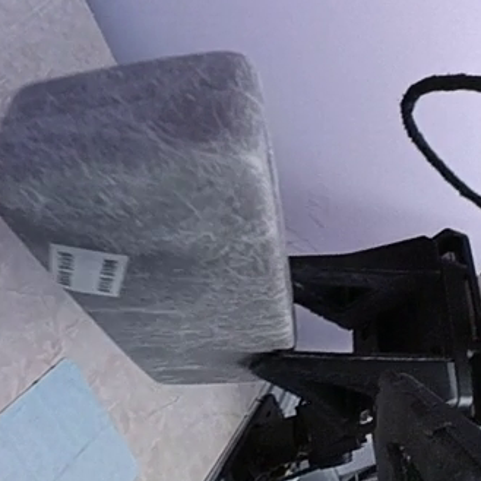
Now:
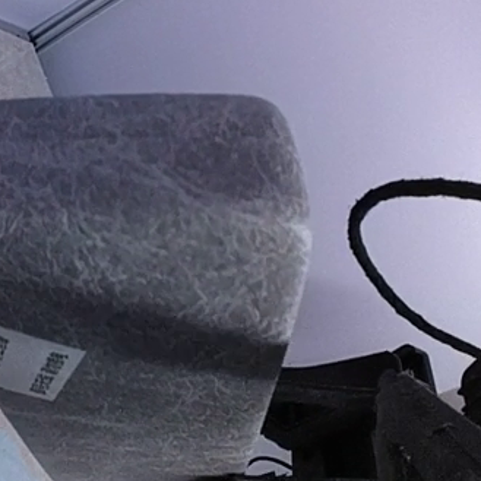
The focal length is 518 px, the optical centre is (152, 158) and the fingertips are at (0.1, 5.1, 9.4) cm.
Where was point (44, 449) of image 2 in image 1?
[123, 338]
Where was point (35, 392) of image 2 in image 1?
[102, 291]
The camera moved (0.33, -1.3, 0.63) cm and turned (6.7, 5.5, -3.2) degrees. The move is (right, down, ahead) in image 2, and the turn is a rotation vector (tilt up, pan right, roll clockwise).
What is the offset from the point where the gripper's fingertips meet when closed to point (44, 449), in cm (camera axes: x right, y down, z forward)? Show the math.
Match in image 1: (123, 338)
Lens distortion: too large to triangulate
Depth ≈ 12.6 cm
Right of the camera ≈ -3.0 cm
Down from the camera ≈ 8.1 cm
Offset = (right, down, depth) − fingertips = (-3.0, 8.1, 12.6) − (0.1, 5.1, 9.4) = (-3.1, 3.0, 3.2) cm
Would the fingertips close on that exact spot? no
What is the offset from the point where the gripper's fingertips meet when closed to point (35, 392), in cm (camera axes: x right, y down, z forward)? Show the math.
Match in image 1: (102, 291)
Lens distortion: too large to triangulate
Depth ≈ 10.4 cm
Right of the camera ≈ -2.6 cm
Down from the camera ≈ 5.1 cm
Offset = (right, down, depth) − fingertips = (-2.6, 5.1, 10.4) − (0.1, 5.1, 9.4) = (-2.7, 0.0, 1.0) cm
Would the fingertips close on that exact spot? maybe
